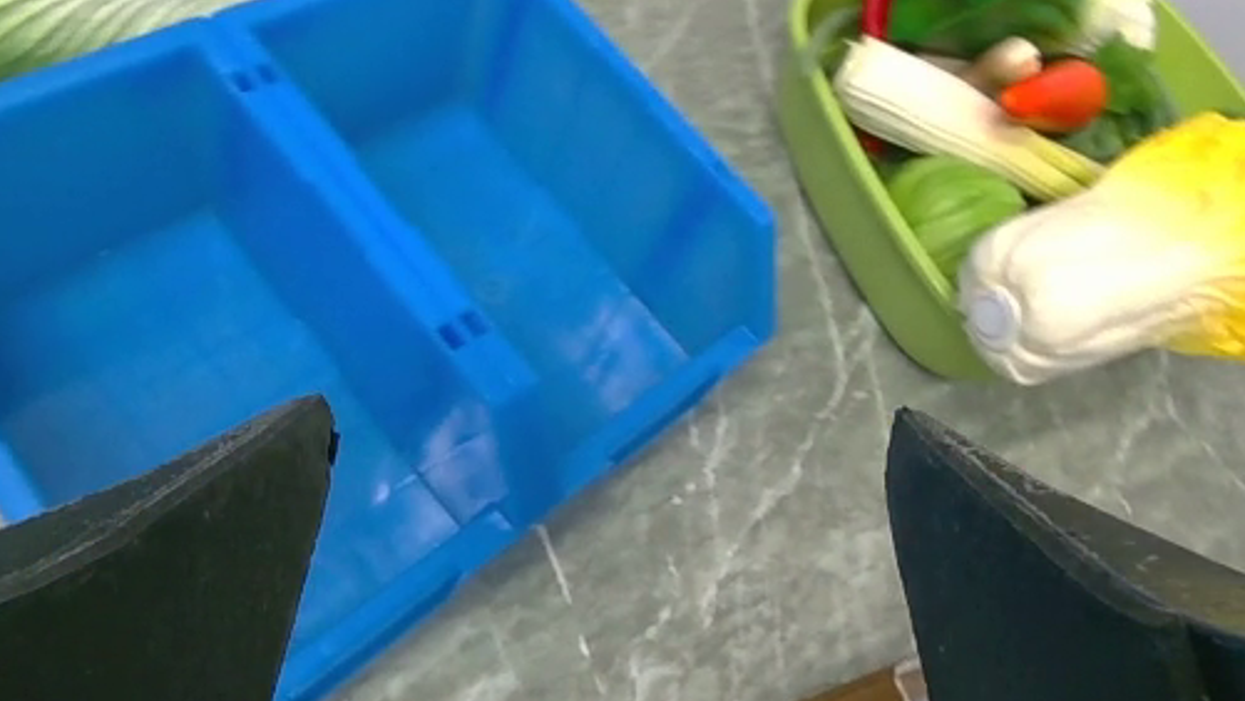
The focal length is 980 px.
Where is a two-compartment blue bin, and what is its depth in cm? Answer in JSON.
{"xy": [475, 254], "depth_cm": 50.5}
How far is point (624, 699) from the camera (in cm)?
42.2
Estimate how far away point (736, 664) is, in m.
0.45
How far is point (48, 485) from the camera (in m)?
0.39
